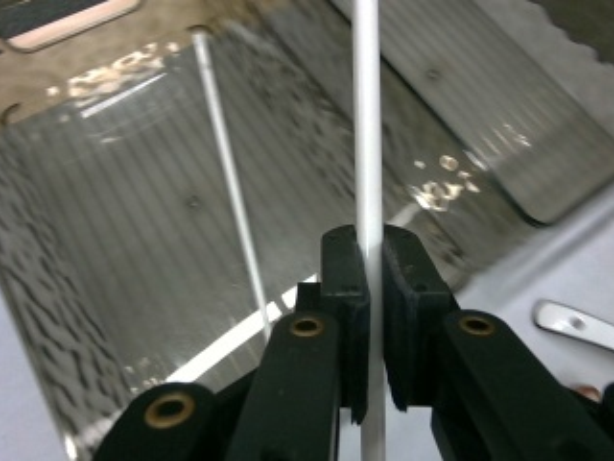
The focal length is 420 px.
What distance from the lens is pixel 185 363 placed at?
8.55 inches

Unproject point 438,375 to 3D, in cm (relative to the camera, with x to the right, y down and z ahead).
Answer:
(2.4, 2.6, 7.3)

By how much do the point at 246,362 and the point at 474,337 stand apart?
0.560 feet

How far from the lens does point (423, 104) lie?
0.192 meters

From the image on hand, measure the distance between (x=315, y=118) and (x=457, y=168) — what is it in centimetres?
11.3

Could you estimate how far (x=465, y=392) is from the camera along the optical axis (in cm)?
5.9

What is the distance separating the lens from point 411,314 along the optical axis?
75 millimetres

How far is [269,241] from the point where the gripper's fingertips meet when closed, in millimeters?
136

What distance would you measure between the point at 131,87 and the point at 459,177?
221 millimetres

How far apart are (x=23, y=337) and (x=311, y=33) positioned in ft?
0.692

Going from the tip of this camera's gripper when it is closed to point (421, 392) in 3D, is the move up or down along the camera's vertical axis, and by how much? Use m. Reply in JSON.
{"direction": "down", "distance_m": 0.023}

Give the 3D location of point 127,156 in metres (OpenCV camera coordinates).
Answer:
(-0.111, -0.046, 0.264)

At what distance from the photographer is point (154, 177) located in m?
0.258

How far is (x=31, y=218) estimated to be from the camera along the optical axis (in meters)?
0.227

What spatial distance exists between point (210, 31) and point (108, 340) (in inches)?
8.51

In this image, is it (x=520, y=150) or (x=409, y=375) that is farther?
(x=520, y=150)

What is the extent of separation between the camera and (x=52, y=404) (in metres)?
0.143

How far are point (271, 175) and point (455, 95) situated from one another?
5.53 inches

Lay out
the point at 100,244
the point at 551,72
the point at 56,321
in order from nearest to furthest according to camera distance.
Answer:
the point at 56,321, the point at 100,244, the point at 551,72

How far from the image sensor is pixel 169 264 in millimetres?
238

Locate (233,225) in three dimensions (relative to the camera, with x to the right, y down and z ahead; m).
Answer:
(-0.043, -0.003, 0.246)

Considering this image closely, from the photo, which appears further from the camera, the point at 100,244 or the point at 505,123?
the point at 505,123

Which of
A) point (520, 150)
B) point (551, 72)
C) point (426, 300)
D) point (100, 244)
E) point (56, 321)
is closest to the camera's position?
point (426, 300)

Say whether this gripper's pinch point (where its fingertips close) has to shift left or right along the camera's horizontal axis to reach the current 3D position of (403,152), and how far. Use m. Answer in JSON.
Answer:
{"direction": "right", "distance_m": 0.037}

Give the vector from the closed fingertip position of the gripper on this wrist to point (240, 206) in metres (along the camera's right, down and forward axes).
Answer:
(-0.055, -0.022, 0.137)

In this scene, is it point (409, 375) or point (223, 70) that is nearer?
point (409, 375)

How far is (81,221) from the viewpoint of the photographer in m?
0.248
